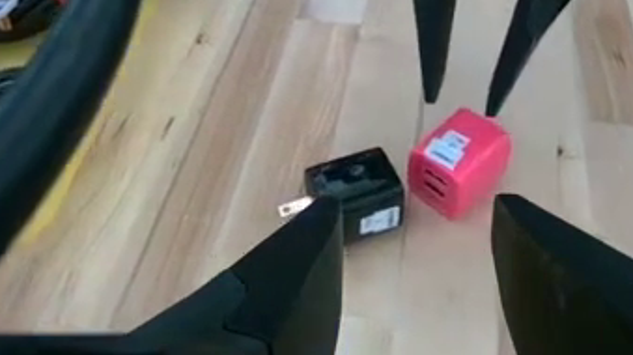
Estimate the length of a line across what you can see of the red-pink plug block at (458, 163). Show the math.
True span ≈ 5.2 cm
Opposite edges: (423, 200), (499, 123)
Apparent span = √((499 - 423)² + (200 - 123)²) = 108 px
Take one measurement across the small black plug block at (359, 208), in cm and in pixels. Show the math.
True span ≈ 3.7 cm
Opposite edges: (345, 157), (368, 236)
Apparent span = √((368 - 345)² + (236 - 157)²) = 82 px
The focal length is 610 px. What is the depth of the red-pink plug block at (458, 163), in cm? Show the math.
Distance = focal length × true span / apparent span = 610 × 5.2 / 108 = 29.4 cm
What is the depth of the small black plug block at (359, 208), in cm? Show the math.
Distance = focal length × true span / apparent span = 610 × 3.7 / 82 = 27.5 cm
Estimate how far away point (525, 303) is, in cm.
8.9
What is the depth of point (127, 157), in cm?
32.3
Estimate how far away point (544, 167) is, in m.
0.317
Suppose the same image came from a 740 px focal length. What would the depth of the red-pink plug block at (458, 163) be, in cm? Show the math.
Distance = focal length × true span / apparent span = 740 × 5.2 / 108 = 35.6 cm
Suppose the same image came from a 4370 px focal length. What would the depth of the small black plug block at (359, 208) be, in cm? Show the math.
Distance = focal length × true span / apparent span = 4370 × 3.7 / 82 = 197.2 cm
